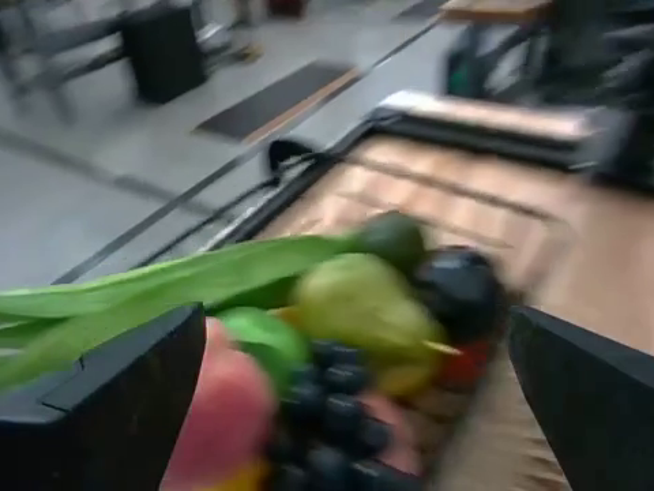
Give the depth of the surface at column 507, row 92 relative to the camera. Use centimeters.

Approximately 189.8 cm.

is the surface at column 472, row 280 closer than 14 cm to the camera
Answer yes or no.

no

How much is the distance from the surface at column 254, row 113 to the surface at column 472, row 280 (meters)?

The distance is about 2.750 m.

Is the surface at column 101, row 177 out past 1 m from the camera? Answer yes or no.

yes

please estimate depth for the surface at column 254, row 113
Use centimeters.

Close to 282.5 cm.

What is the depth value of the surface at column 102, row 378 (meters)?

Depth: 0.066 m.

